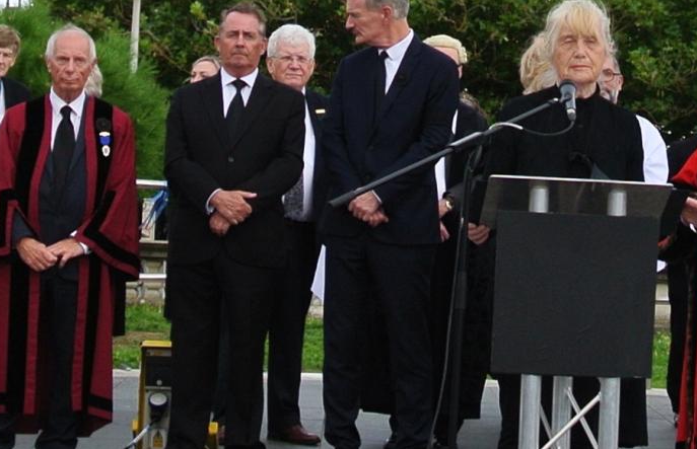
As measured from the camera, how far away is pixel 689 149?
8.78 meters

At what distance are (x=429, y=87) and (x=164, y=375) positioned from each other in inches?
71.3

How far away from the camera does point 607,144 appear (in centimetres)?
627

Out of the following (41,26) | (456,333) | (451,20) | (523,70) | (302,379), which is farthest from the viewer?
(451,20)

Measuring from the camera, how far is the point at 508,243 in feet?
17.7

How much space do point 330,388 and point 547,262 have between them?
2.88 meters

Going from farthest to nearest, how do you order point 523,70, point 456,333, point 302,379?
point 302,379 → point 523,70 → point 456,333

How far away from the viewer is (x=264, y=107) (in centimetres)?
819

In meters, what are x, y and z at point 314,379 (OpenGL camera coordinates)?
(-0.24, -1.08, -12.39)

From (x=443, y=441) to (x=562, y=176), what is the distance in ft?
11.9

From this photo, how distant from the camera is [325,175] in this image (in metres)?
8.92

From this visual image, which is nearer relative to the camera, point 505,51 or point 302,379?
point 302,379

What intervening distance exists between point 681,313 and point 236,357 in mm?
2864

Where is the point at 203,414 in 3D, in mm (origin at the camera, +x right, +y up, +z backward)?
(-655, -859, -8124)

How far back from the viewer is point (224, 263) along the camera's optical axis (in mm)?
8072

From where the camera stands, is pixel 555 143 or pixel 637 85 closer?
pixel 555 143

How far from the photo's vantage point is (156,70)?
31810mm

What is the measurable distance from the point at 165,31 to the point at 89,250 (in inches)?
978

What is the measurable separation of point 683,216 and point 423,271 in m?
2.20

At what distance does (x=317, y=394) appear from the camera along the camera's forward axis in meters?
11.6

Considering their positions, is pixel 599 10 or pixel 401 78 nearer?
pixel 599 10

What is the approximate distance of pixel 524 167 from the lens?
6144 millimetres

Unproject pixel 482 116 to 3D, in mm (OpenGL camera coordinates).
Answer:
(689, 559, -9051)
